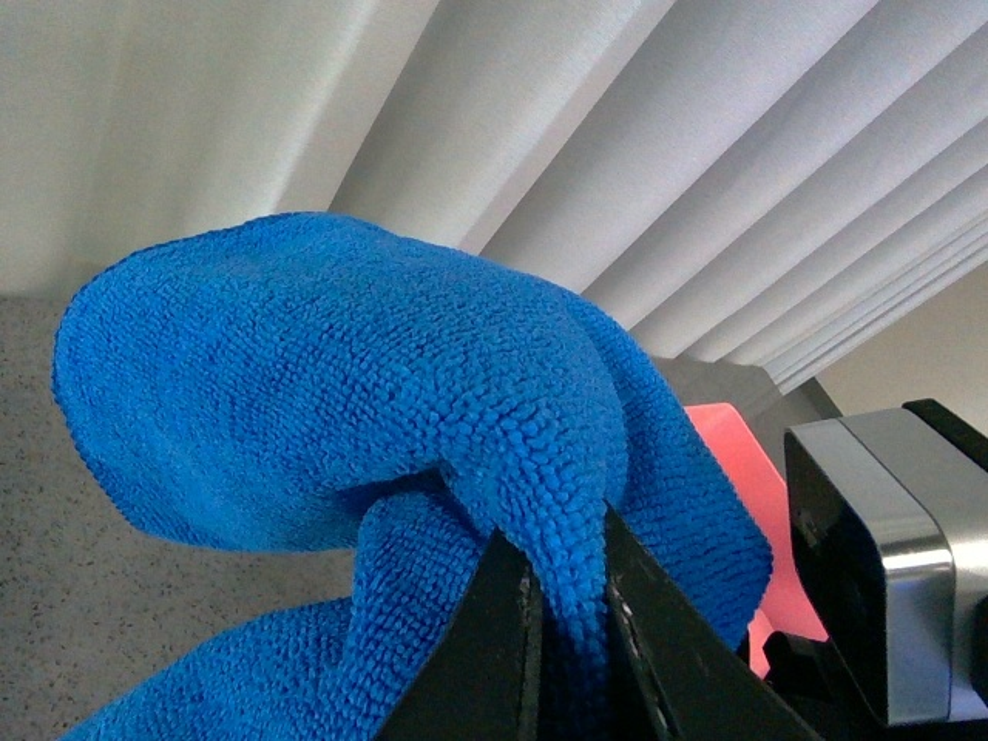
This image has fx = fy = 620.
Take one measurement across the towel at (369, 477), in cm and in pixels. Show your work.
Actual size ≈ 14.6 cm
Endpoints: (94, 477), (726, 477)
Size in the image = 726 - 94 = 632 px
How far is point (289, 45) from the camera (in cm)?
35.3
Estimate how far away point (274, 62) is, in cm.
36.1
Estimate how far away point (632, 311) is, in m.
0.788
